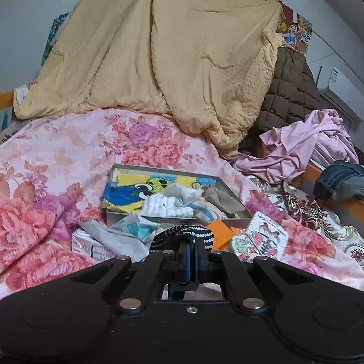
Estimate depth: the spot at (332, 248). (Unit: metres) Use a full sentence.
The spot at (332, 248) has a depth from the camera of 0.39 metres.
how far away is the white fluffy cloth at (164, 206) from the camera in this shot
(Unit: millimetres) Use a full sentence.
In camera coordinates, the white fluffy cloth at (164, 206) has a depth of 479 millimetres.
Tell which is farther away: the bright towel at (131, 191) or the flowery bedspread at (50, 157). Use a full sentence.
Comparing how far the bright towel at (131, 191) and the flowery bedspread at (50, 157) are from the camera, the farther is the bright towel.
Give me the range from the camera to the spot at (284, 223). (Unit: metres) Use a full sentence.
The spot at (284, 223) is at a depth of 0.51 metres.
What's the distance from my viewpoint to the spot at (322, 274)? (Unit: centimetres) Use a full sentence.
The distance between the lens and the spot at (322, 274) is 36 centimetres.
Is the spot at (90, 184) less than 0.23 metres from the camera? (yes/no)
no
